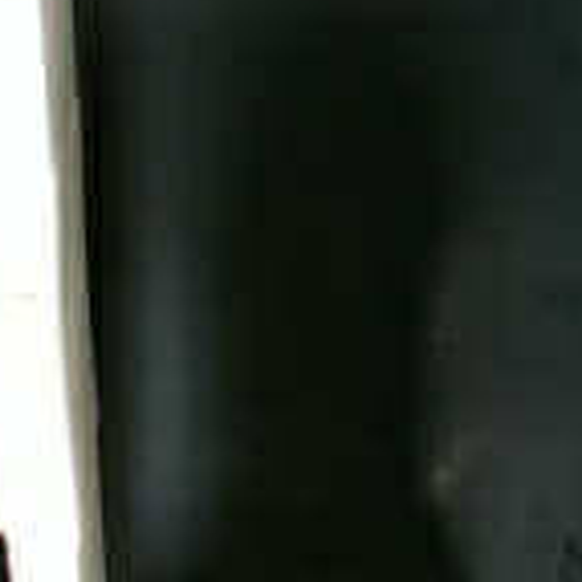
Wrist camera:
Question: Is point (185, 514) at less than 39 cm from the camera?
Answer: yes

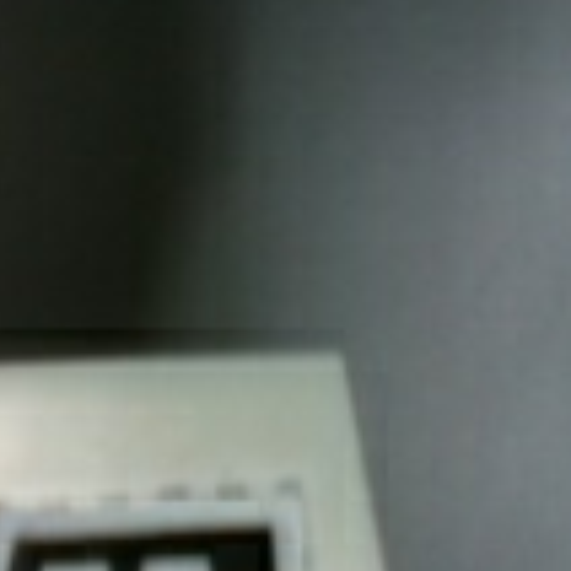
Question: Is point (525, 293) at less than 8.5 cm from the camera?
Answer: no

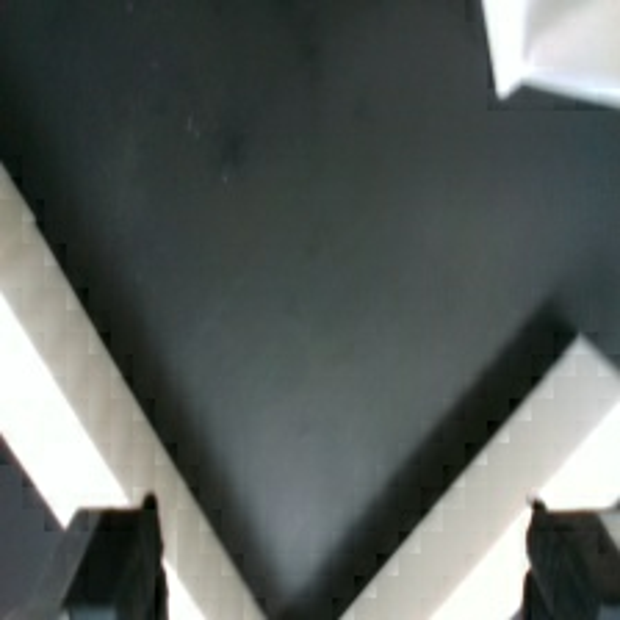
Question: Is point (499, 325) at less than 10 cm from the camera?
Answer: no

